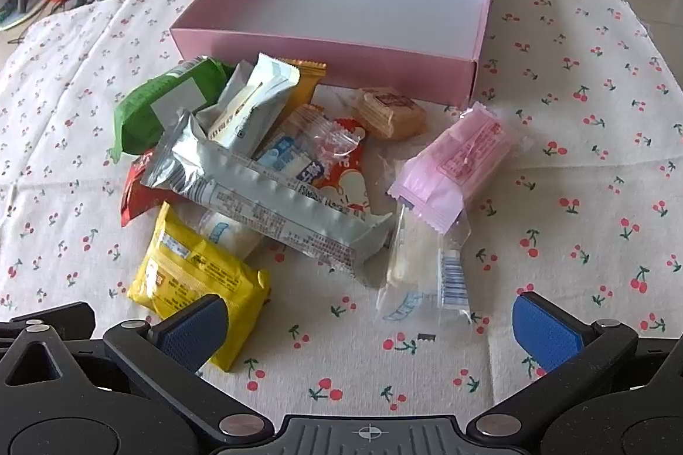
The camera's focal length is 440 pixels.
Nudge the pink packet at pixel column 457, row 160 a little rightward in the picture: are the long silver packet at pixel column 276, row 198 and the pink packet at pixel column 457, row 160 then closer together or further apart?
further apart
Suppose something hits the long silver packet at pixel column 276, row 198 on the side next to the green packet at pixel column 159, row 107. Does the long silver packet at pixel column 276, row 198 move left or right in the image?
right
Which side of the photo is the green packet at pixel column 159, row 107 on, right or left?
left
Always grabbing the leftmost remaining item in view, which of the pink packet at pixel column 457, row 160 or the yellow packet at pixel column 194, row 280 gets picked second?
the pink packet
